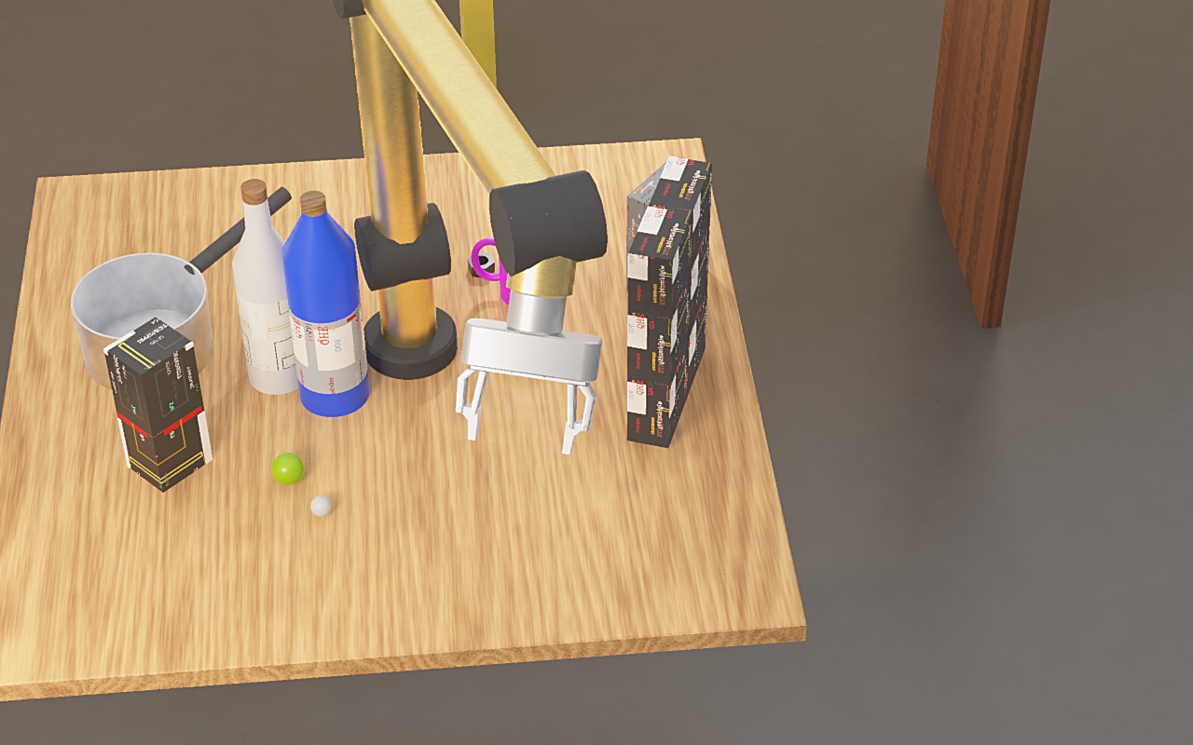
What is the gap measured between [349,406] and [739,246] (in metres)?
1.547

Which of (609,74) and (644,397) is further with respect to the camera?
(609,74)

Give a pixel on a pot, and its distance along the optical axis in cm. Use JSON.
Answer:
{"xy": [149, 295], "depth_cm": 293.8}

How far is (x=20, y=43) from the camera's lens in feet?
15.504

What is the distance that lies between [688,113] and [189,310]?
1799 mm

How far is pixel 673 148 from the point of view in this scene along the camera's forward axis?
3.218m

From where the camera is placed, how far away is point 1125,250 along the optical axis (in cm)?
419.3

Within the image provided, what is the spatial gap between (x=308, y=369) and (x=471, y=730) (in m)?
0.823

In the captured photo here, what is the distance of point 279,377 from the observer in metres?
2.817

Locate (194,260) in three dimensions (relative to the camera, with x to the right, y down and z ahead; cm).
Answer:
(-51.7, -14.4, 288.4)

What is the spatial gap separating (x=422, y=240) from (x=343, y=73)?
1.976m

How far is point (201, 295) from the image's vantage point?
288.7 centimetres

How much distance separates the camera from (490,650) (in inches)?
99.38

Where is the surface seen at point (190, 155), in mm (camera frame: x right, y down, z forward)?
(-801, -427, 4428)

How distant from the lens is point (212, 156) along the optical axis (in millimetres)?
4425

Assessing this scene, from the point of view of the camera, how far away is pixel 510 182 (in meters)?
2.305

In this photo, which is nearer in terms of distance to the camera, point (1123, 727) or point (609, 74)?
point (1123, 727)

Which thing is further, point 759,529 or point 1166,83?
point 1166,83
